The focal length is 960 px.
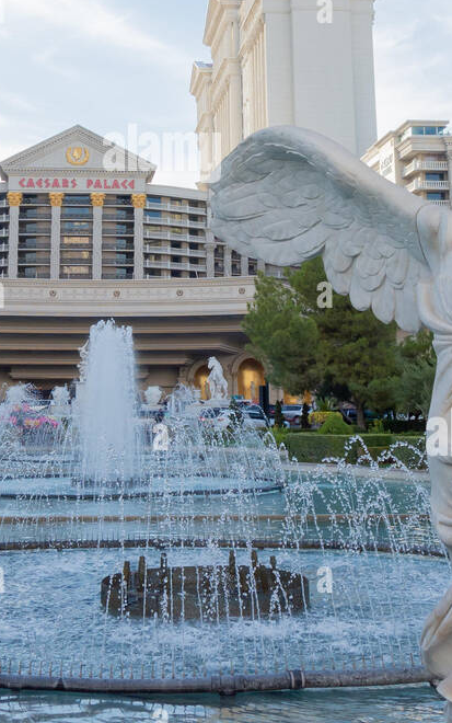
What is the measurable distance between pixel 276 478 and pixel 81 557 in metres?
12.3

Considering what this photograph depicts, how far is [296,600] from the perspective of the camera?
9.82 metres

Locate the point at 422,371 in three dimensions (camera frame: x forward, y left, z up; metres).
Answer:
(25.21, -4.98, -0.20)

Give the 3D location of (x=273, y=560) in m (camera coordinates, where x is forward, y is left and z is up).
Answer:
(9.97, -0.45, -1.91)

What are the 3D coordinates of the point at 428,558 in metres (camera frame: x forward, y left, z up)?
(13.46, -2.64, -2.52)

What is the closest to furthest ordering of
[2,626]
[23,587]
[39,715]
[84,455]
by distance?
[39,715], [2,626], [23,587], [84,455]

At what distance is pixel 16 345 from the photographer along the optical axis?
59.3 metres

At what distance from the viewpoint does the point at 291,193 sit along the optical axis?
5071 millimetres

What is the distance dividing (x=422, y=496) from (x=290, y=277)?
1230 cm

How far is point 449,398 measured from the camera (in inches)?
139

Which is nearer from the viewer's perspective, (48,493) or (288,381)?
(48,493)

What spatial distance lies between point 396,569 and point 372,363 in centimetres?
1617

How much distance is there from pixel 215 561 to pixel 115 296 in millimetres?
44661

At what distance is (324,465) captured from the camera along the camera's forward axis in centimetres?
2605

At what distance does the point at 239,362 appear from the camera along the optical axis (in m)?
63.5

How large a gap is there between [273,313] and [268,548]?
1645 centimetres

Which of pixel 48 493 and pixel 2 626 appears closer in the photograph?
pixel 2 626

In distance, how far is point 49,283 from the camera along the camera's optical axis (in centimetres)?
5471

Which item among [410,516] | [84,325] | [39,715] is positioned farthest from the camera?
[84,325]

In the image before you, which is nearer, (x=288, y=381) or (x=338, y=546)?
(x=338, y=546)

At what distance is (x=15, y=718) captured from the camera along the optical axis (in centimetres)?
673

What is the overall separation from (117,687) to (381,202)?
449 centimetres

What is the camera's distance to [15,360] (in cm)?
6164
